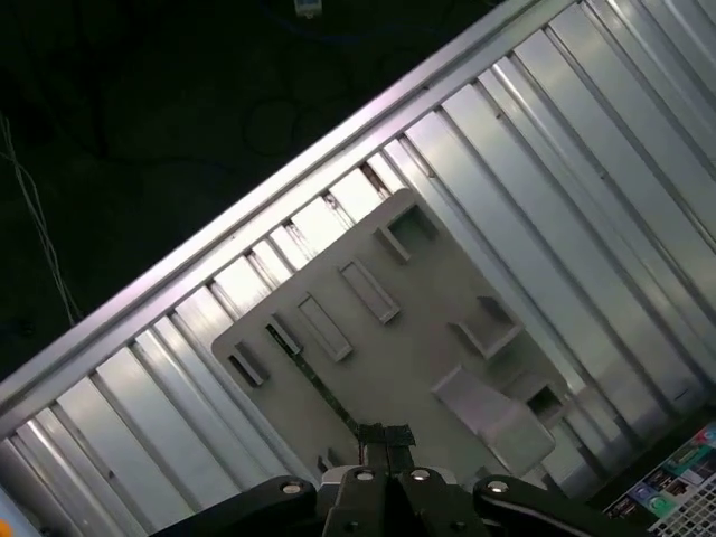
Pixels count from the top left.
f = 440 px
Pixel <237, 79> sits 120.1 centimetres from the camera.
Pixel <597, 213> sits 37.5 centimetres from the camera.
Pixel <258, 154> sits 120.1 centimetres from the camera.
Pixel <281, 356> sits 35.3 centimetres from the camera.
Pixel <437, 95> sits 37.2 centimetres from the camera.
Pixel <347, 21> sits 122.1 centimetres from the camera.
